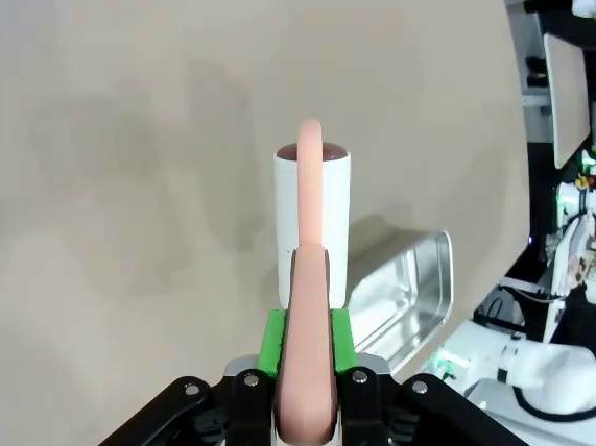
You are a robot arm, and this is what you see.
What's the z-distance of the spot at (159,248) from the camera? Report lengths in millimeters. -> The camera is 268 mm from the spot at (159,248).
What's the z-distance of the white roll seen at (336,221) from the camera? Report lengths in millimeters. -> The camera is 206 mm from the white roll seen at (336,221).
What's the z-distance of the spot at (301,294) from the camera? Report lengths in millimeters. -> The camera is 142 mm from the spot at (301,294).
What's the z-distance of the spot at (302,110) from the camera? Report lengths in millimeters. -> The camera is 338 mm from the spot at (302,110).
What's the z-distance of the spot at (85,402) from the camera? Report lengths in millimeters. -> The camera is 234 mm from the spot at (85,402).
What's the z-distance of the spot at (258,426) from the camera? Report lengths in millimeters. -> The camera is 86 mm from the spot at (258,426).
